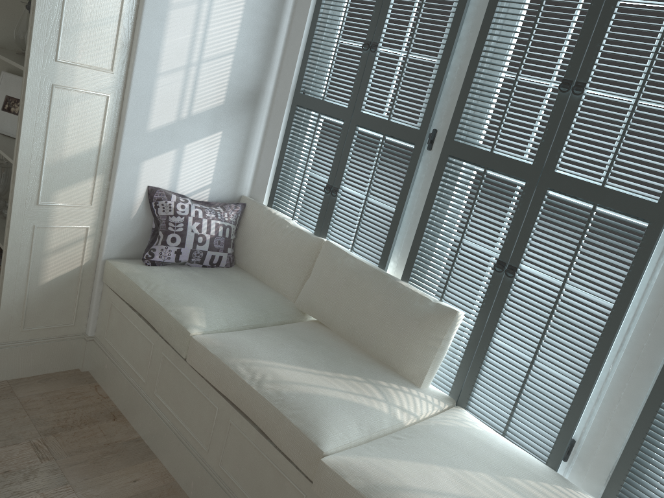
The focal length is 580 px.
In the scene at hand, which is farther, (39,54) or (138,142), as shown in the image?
(138,142)

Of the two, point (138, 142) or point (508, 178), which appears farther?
point (138, 142)

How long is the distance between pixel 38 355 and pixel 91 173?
0.91 meters

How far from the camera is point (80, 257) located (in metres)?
2.69

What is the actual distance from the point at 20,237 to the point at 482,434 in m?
2.05

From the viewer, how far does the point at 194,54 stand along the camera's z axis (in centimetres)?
266

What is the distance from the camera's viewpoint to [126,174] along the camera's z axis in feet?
8.70

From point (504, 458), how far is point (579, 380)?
1.21 feet

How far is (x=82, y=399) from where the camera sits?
8.77 feet

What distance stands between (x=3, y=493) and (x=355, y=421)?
1289 millimetres

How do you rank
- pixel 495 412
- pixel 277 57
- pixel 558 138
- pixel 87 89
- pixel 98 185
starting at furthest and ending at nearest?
pixel 277 57, pixel 98 185, pixel 87 89, pixel 495 412, pixel 558 138

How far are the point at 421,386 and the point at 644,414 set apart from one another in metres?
0.77

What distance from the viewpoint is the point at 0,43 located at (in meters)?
2.96

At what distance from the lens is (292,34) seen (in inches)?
117

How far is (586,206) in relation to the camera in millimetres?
1942

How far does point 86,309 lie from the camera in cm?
281

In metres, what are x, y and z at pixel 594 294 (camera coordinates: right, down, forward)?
(0.88, 0.15, 1.92)

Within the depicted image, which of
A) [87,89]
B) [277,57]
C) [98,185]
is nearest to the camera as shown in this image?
[87,89]

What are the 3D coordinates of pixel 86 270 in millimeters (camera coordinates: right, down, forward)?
(-1168, 103, 2736)

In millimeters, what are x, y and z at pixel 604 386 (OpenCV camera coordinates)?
(934, 473, 1975)

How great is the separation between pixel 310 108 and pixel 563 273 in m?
1.46

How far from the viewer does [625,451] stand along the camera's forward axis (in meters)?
1.86

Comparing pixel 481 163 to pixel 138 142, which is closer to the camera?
pixel 481 163
